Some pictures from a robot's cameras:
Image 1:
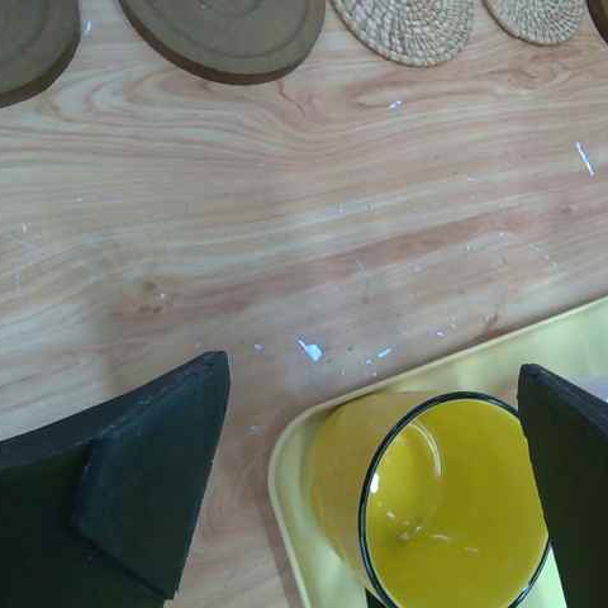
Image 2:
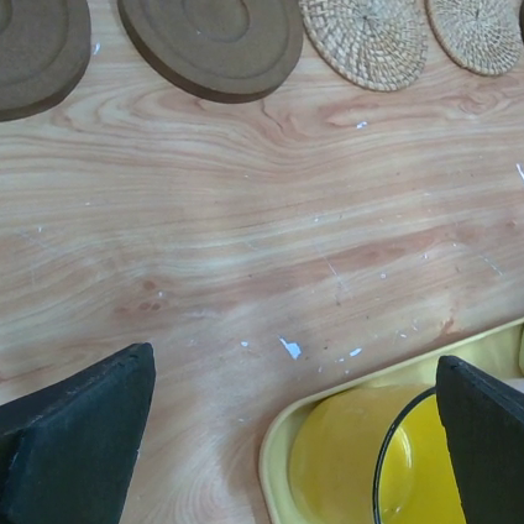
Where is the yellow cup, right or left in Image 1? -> right
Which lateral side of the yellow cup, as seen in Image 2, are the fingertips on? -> left
